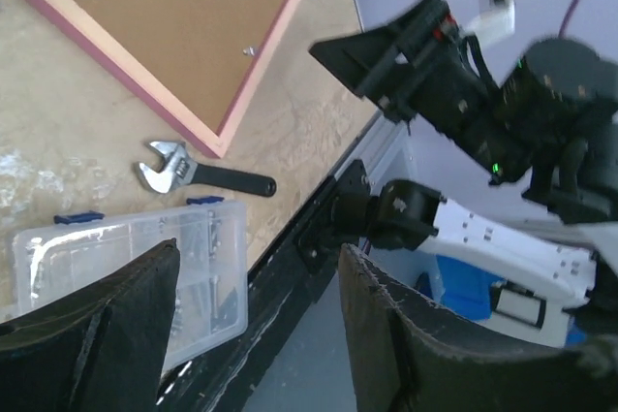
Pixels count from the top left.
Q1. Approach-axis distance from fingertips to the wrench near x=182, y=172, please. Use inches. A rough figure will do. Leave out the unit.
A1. 7

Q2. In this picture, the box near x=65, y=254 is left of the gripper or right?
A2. left

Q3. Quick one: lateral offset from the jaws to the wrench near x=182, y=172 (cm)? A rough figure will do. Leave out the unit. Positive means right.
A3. -9

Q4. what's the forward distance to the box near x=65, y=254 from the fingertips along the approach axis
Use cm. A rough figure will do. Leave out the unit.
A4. 7

